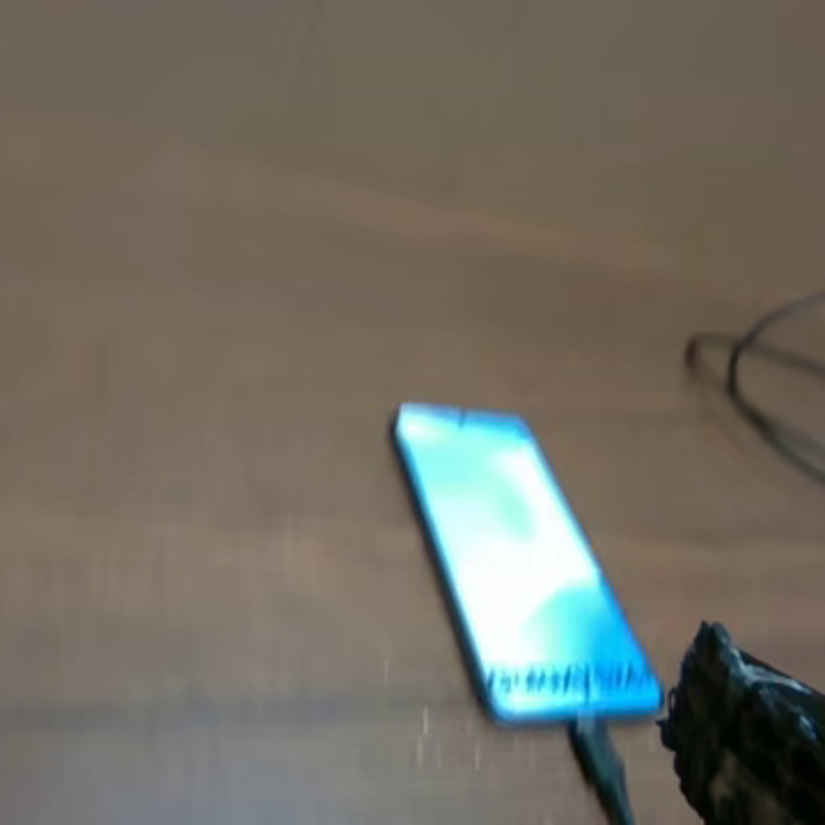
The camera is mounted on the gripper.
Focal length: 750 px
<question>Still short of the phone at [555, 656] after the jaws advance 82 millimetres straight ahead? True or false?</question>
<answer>true</answer>
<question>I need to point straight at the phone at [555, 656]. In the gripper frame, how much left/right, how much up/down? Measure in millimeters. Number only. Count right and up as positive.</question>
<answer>82, -129</answer>
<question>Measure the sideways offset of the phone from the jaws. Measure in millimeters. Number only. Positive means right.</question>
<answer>82</answer>
